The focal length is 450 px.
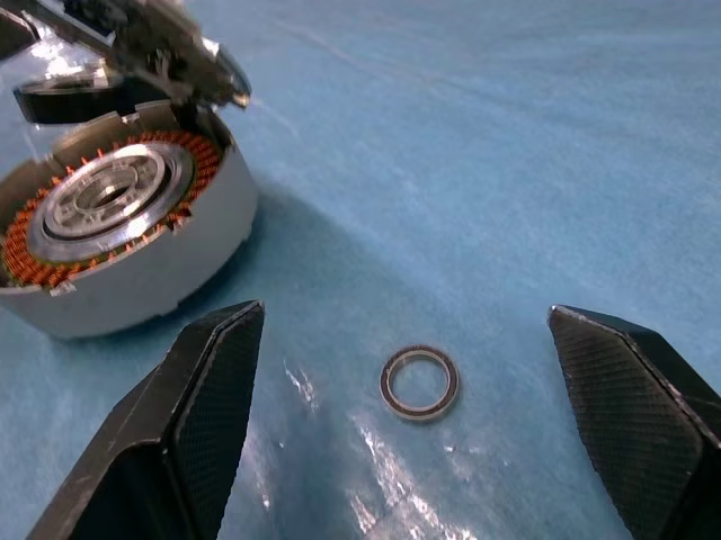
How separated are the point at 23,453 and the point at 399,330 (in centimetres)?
11.5

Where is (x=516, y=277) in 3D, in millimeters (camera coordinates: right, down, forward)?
(47, 1, 130)

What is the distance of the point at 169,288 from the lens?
0.441 ft

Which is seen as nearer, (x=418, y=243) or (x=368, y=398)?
(x=368, y=398)

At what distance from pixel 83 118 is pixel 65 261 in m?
0.107

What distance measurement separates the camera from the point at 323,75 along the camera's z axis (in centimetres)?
23.3

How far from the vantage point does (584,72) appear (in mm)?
189

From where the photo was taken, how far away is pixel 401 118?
0.193 metres

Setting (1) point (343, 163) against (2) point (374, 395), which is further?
(1) point (343, 163)

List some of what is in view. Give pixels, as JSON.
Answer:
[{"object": "small ring", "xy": [417, 384]}]

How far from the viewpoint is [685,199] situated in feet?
0.448

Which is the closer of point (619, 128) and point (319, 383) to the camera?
point (319, 383)

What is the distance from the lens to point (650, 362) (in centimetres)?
6.9

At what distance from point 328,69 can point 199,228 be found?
0.146 m

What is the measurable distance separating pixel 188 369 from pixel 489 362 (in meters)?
0.077

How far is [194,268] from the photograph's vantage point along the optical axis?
13.6 cm

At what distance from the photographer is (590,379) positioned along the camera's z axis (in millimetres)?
84

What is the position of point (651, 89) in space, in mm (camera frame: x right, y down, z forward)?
(117, -73, 173)
